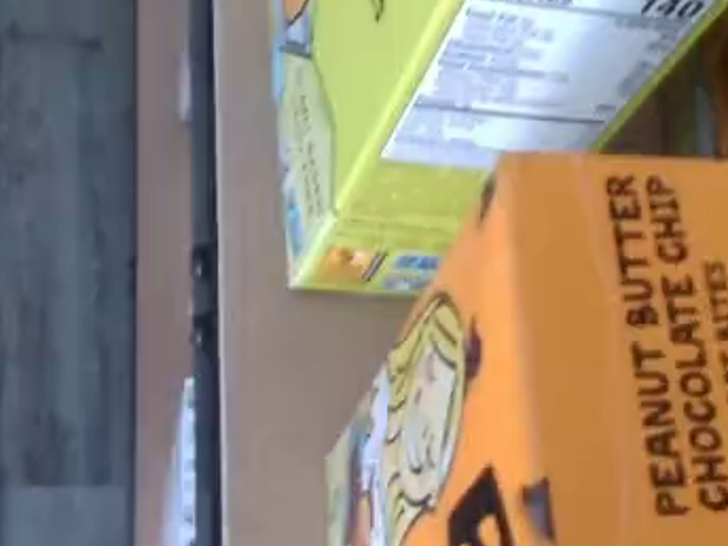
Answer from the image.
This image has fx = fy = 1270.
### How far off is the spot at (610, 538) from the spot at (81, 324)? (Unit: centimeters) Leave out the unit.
94.6

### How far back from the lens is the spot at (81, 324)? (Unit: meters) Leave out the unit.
1.058

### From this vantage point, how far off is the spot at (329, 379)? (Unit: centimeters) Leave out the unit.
30.9

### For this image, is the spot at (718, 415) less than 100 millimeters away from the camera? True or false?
False

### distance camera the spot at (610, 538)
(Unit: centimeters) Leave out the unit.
15.0

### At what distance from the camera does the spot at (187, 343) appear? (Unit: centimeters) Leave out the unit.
98.9

